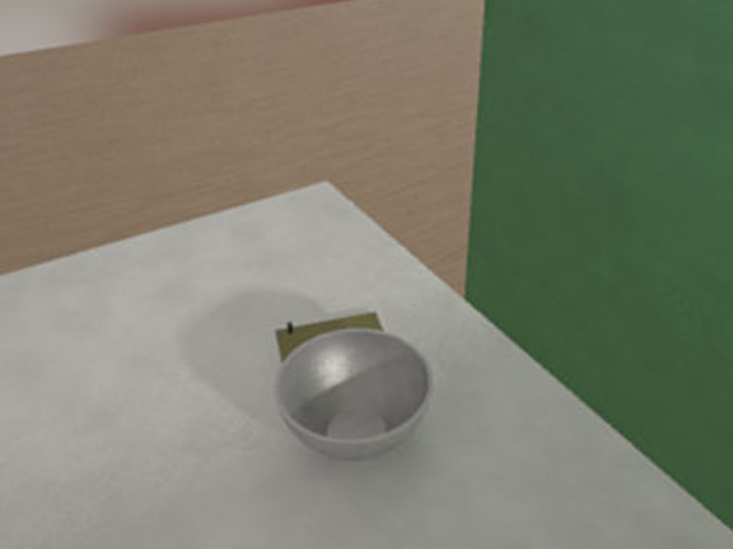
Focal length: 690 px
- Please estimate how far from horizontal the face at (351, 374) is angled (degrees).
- 55°
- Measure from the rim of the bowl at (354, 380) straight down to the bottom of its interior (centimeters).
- 6.7 cm
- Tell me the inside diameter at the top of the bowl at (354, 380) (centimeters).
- 13.4 cm
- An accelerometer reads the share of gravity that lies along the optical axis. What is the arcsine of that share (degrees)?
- 36°
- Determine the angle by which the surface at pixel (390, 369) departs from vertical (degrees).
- 29°
